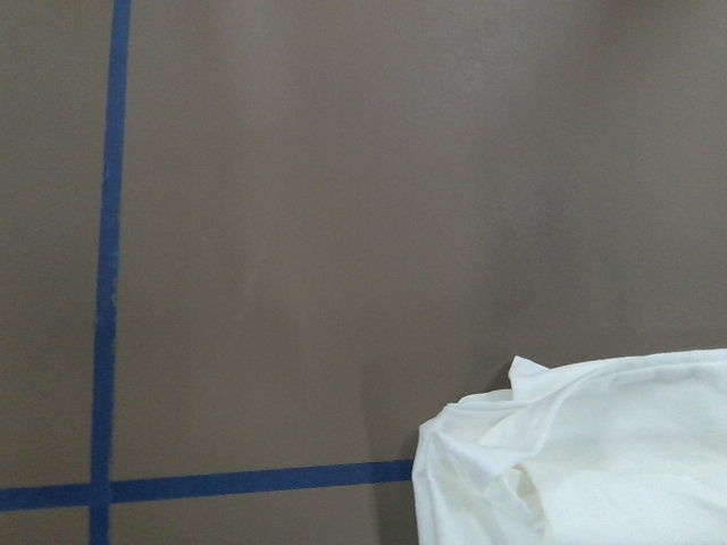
Estimate the true distance between pixel x=621, y=503 and pixel x=34, y=330. Use inches.
roughly 11.6in
Give an estimate of the distance between pixel x=516, y=136 and pixel x=280, y=27. Use inches.
~6.0in
Please tell me the depth of pixel x=257, y=304 as seen from the camera. Use inches.
Around 10.7in.
